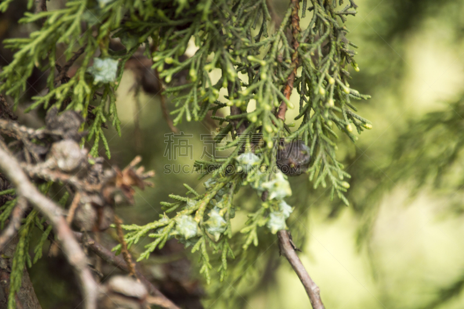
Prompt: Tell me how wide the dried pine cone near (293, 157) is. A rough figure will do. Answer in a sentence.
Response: The estimated width of the dried pine cone near (293, 157) is 14 mm.

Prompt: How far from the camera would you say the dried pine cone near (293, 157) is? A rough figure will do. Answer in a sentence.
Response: Measured from the camera, the dried pine cone near (293, 157) is 139 mm away.

